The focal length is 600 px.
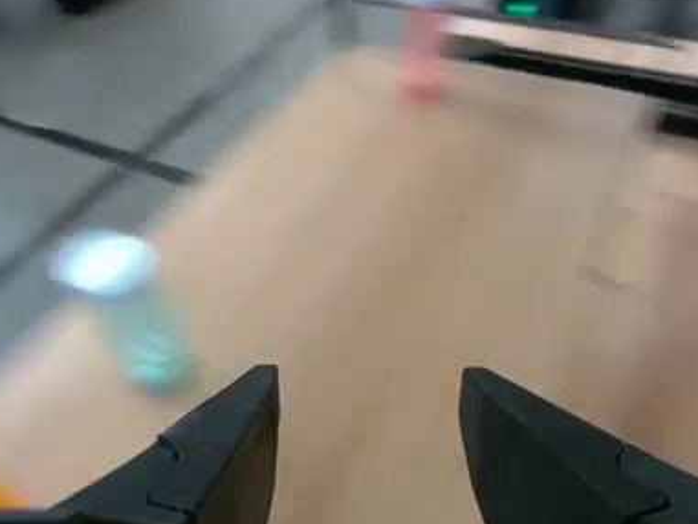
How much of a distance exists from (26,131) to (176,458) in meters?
2.507

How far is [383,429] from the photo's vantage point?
0.687 feet

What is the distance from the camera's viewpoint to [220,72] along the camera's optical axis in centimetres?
238.8

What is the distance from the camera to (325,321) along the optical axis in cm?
24.6

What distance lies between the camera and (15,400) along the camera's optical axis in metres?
0.227

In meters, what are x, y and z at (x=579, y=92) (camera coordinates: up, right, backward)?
(0.097, 0.133, -0.352)

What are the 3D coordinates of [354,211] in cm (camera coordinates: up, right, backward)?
(2.4, 0.2, -29.3)

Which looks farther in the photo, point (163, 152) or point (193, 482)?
point (163, 152)

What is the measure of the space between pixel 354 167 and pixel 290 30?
97.88 inches

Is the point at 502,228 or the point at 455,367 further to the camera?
the point at 502,228

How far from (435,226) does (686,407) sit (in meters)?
0.216

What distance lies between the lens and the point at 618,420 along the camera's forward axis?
36.4 cm

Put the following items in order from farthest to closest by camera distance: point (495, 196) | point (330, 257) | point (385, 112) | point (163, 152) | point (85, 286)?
point (163, 152), point (385, 112), point (495, 196), point (330, 257), point (85, 286)

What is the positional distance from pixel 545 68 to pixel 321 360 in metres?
0.511

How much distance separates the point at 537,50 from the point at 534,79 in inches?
12.81

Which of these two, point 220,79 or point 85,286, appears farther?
point 220,79

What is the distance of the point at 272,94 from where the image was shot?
2247 mm

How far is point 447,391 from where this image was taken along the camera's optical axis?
0.718ft

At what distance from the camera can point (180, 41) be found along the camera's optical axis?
260.9 cm

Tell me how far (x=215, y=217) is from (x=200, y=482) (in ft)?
0.807

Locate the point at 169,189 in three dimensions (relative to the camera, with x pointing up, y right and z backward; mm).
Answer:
(231, -576, -1893)

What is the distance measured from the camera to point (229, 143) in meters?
2.033

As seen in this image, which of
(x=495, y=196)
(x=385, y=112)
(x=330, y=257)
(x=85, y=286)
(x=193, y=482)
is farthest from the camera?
(x=385, y=112)
